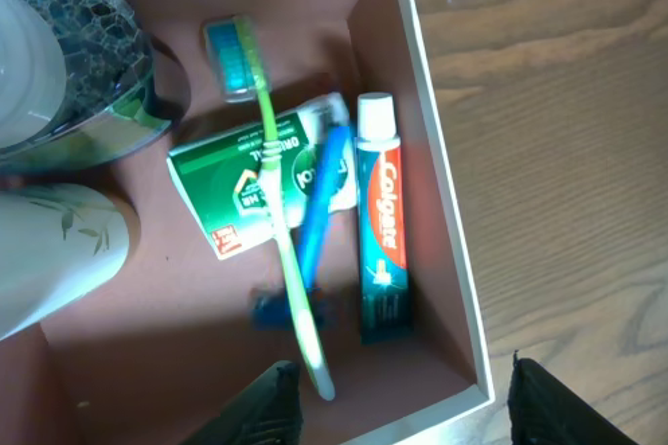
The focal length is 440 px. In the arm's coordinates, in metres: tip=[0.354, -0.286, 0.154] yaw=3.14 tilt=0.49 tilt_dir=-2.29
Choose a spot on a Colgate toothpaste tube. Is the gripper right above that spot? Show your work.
Colgate toothpaste tube: pixel (381, 217)
Spot straight below the gripper: (307, 270)
Error right in the picture ≈ 0.036 m
Error up in the picture ≈ 0.027 m
Picture right, in the arm's axes = (cos(yaw), sin(yaw)) = (cos(3.14), sin(3.14)) = (-1.000, 0.002)
Picture up, in the arm's axes = (-sin(yaw), cos(yaw)) = (-0.002, -1.000)
Move = error right × picture right + error up × picture up = 0.036 × (-1.000, 0.002) + 0.027 × (-0.002, -1.000) = (-0.036, -0.027) m
Target = tip + move = (0.354, -0.286) + (-0.036, -0.027) = (0.318, -0.313) m
Length of the move = √((-0.036)² + (-0.027)²) = 0.045 m
Lined up (within 0.02 m)? 0.045 ≥ 0.02, so no
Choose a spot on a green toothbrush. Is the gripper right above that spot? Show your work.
Green toothbrush: pixel (285, 242)
Spot straight below the gripper: (307, 270)
Error right in the picture ≈ -0.011 m
Error up in the picture ≈ 0.016 m
Picture right, in the arm's axes = (cos(yaw), sin(yaw)) = (cos(3.14), sin(3.14)) = (-1.000, 0.002)
Picture up, in the arm's axes = (-sin(yaw), cos(yaw)) = (-0.002, -1.000)
Move = error right × picture right + error up × picture up = -0.011 × (-1.000, 0.002) + 0.016 × (-0.002, -1.000) = (0.011, -0.016) m
Target = tip + move = (0.354, -0.286) + (0.011, -0.016) = (0.365, -0.302) m
Length of the move = √(0.011² + (-0.016)²) = 0.019 m
Lined up (within 0.02 m)? 0.019 < 0.02, so yes
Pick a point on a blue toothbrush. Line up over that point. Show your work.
Blue toothbrush: pixel (315, 217)
Spot straight below the gripper: (307, 270)
Error right in the picture ≈ 0.004 m
Error up in the picture ≈ 0.027 m
Picture right, in the arm's axes = (cos(yaw), sin(yaw)) = (cos(3.14), sin(3.14)) = (-1.000, 0.002)
Picture up, in the arm's axes = (-sin(yaw), cos(yaw)) = (-0.002, -1.000)
Move = error right × picture right + error up × picture up = 0.004 × (-1.000, 0.002) + 0.027 × (-0.002, -1.000) = (-0.004, -0.027) m
Target = tip + move = (0.354, -0.286) + (-0.004, -0.027) = (0.350, -0.313) m
Length of the move = √((-0.004)² + (-0.027)²) = 0.027 m
Lined up to begin with (within 0.02 m)? 0.027 ≥ 0.02, so no
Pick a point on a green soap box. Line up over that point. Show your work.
Green soap box: pixel (238, 188)
Spot straight below the gripper: (307, 270)
Error right in the picture ≈ -0.032 m
Error up in the picture ≈ 0.041 m
Picture right, in the arm's axes = (cos(yaw), sin(yaw)) = (cos(3.14), sin(3.14)) = (-1.000, 0.002)
Picture up, in the arm's axes = (-sin(yaw), cos(yaw)) = (-0.002, -1.000)
Move = error right × picture right + error up × picture up = -0.032 × (-1.000, 0.002) + 0.041 × (-0.002, -1.000) = (0.032, -0.041) m
Target = tip + move = (0.354, -0.286) + (0.032, -0.041) = (0.386, -0.327) m
Length of the move = √(0.032² + (-0.041)²) = 0.052 m
Lined up to begin with (within 0.02 m)? 0.052 ≥ 0.02, so no
